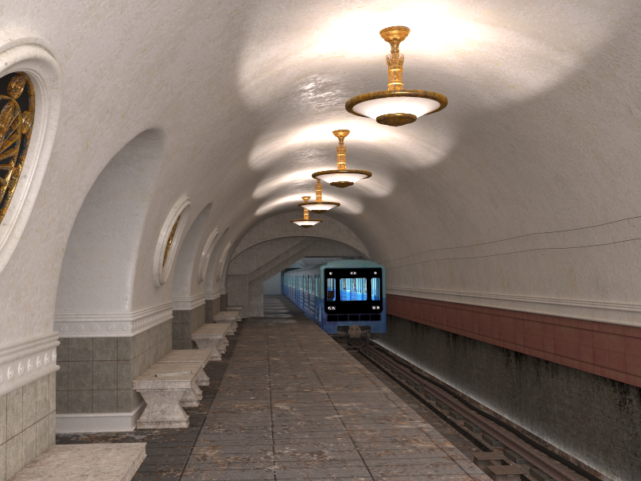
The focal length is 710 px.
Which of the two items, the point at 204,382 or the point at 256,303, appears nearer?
the point at 204,382

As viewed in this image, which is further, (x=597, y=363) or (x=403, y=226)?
(x=403, y=226)

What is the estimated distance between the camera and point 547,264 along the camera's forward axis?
1037 centimetres

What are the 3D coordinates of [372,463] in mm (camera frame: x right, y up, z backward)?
(436, -1876, -5942)

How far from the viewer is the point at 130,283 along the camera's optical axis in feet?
24.1

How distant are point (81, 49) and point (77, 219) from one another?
386 cm

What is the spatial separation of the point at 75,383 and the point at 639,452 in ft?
20.9

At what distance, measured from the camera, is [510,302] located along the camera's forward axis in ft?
39.5

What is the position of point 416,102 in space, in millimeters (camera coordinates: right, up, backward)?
(905, 1301, -6690)

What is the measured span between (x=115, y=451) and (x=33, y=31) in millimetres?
2593

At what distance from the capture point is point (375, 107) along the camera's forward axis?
22.2 feet

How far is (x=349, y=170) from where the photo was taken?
11.3 metres

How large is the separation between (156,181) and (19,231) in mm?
3515

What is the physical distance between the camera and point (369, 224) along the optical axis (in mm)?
22332

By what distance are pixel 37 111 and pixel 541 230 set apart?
8.27 metres

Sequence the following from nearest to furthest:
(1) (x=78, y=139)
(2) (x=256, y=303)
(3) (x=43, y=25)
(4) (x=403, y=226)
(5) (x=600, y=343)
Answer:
(3) (x=43, y=25) < (1) (x=78, y=139) < (5) (x=600, y=343) < (4) (x=403, y=226) < (2) (x=256, y=303)

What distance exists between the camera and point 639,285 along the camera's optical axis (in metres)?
7.95

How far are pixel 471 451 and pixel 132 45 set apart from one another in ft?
28.9

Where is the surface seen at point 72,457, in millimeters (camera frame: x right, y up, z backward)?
(-1491, -1307, -4209)

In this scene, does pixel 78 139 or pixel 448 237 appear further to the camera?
pixel 448 237

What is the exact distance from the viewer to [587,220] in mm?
8793

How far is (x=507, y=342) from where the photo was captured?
483 inches

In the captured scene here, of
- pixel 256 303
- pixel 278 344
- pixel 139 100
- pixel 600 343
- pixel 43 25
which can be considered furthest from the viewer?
pixel 256 303
